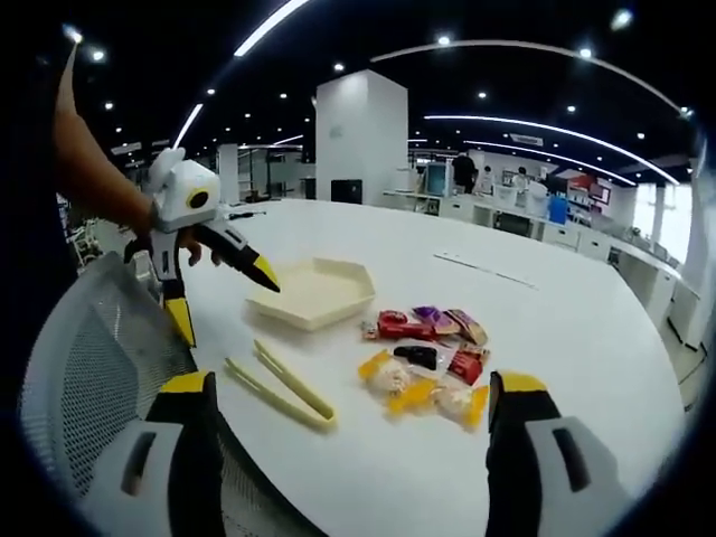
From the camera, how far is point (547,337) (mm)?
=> Close to 271 mm.
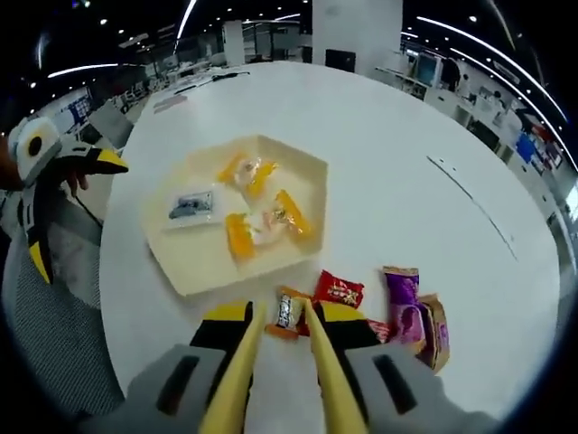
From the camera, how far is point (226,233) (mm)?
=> Close to 183 mm.
